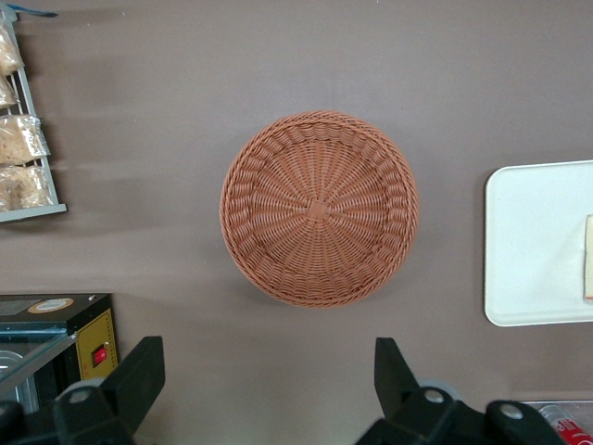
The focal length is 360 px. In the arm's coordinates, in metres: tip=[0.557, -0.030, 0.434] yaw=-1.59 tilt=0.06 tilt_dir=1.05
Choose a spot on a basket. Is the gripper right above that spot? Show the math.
Basket: at (320, 198)
Where the gripper would land: (303, 224)
Gap right in the picture ≈ 0.027 m
Gap up in the picture ≈ 0.040 m
Picture right, in the arm's axes = (cos(yaw), sin(yaw)) = (cos(-1.59), sin(-1.59)) = (-0.019, -1.000)
Picture up, in the arm's axes = (-sin(yaw), cos(yaw)) = (1.000, -0.019)
Move = gap right × picture right + gap up × picture up = 0.027 × (-0.019, -1.000) + 0.040 × (1.000, -0.019) = (0.039, -0.028) m
New position = tip + move = (0.557, -0.030) + (0.039, -0.028) = (0.596, -0.058) m
Distance to move = √(0.039² + (-0.028)²) = 0.048 m
Lined up (within 0.02 m)? 0.048 ≥ 0.02, so no
